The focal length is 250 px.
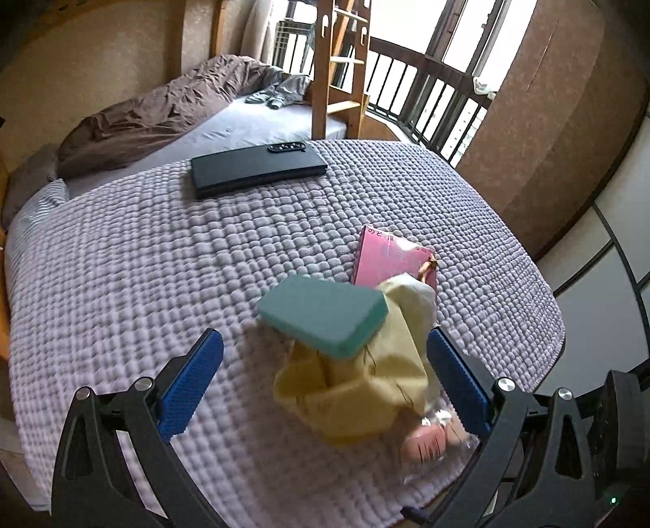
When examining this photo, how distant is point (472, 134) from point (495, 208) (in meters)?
0.588

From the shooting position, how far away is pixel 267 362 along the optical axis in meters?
0.152

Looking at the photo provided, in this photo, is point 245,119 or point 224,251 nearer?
point 224,251

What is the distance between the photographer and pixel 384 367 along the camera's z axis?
0.109 meters

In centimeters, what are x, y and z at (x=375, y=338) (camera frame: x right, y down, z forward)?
(2.6, 3.7, 11.6)

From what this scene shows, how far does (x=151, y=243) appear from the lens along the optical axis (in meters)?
0.182

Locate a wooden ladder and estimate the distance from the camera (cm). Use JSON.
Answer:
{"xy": [321, 81], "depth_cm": 92.5}

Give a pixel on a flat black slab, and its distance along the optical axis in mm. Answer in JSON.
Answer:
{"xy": [258, 169], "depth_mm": 245}

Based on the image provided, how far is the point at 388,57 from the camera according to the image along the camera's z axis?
147.5cm

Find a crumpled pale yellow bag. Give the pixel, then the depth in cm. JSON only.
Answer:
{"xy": [358, 386], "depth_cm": 10.0}

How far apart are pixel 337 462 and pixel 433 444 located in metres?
0.063

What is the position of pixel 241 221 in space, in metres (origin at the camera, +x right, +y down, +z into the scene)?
(-0.073, -0.038, 0.215)

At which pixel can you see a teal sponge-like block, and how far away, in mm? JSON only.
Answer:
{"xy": [325, 315], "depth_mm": 124}

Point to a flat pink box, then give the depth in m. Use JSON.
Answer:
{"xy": [390, 260], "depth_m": 0.188}

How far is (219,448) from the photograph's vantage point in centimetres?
11.1

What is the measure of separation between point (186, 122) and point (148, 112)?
1.055 ft

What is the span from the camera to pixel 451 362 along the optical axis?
0.276 feet

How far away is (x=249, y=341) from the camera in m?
0.158

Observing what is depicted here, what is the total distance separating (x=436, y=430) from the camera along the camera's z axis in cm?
12.6

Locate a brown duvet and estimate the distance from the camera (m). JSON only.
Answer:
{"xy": [163, 110], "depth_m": 1.047}

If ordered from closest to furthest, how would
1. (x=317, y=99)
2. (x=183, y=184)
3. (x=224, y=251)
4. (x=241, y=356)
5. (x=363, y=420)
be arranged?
(x=363, y=420) → (x=241, y=356) → (x=224, y=251) → (x=183, y=184) → (x=317, y=99)

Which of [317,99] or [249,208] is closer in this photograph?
[249,208]

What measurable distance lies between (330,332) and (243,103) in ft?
5.745
